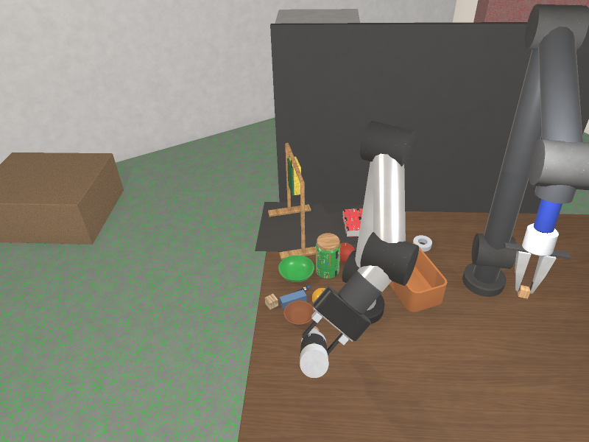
I'm trying to figure out if point x=291, y=296 or point x=524, y=146 is closer to the camera. Which?
Point x=524, y=146.
I'm trying to figure out if point x=520, y=169 or the bowl near x=299, y=312 is closer to the camera. Which?
Point x=520, y=169.
I'm trying to figure out if point x=371, y=317 or point x=302, y=79 is closer to the camera. Which?
Point x=371, y=317.
I'm trying to figure out if point x=529, y=263 or point x=556, y=185 is closer to the camera. Which?
Point x=556, y=185.
For this image, is the jar near x=327, y=255 less than 3 ft away from the camera?
No.
